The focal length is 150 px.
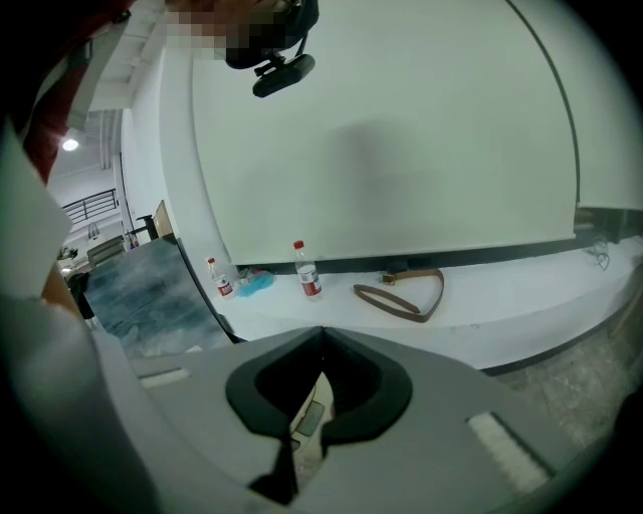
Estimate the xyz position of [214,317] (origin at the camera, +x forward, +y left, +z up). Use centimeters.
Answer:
(71.2, 61.9, -35.4)

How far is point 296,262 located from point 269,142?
0.46 m

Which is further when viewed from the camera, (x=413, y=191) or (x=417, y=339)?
(x=413, y=191)

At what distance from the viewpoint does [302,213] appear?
0.54m

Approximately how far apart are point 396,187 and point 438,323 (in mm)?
391

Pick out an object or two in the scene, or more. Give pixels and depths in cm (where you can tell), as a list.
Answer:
- blue cloth [256, 284]: 74.2 cm
- white ledge [522, 292]
- brown strap [402, 296]

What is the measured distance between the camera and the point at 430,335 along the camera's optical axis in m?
0.32

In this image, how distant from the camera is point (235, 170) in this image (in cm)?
56.5

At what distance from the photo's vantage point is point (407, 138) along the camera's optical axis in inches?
12.90

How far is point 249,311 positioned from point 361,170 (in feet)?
2.21

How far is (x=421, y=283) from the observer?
1.542 ft

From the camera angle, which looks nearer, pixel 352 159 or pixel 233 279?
pixel 352 159

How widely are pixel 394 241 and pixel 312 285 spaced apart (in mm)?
306

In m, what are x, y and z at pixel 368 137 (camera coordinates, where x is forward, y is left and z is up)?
(0.364, -0.127, 0.342)

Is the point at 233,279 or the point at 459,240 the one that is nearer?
the point at 459,240

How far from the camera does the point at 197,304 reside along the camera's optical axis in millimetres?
638

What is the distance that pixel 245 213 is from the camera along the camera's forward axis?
0.64m

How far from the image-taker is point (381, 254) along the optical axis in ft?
1.61
